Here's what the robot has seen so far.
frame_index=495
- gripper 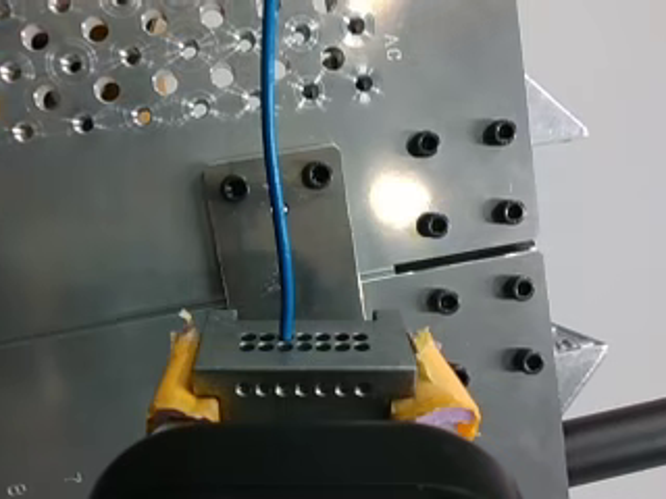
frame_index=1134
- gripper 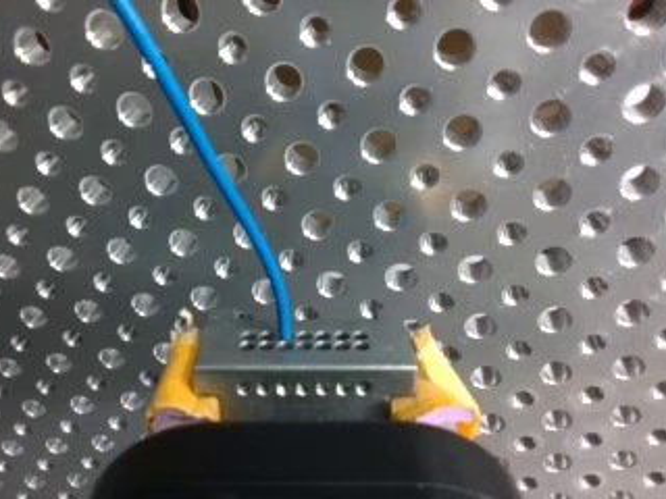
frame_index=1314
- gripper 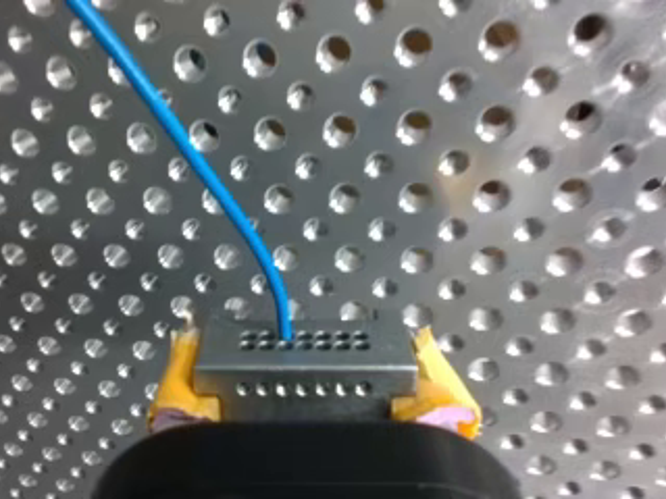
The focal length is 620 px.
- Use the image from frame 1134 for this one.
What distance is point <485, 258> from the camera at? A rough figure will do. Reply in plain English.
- About 17 cm from the camera.
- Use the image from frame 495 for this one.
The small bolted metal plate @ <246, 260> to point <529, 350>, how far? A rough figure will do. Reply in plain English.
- roughly 12 cm
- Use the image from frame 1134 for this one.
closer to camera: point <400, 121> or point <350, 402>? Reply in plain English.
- Point <350, 402>, by the look of it.
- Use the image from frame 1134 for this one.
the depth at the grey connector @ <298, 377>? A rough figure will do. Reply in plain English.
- I'd estimate 11 cm.
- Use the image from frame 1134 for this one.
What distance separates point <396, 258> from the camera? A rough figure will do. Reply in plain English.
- I'd say 18 cm.
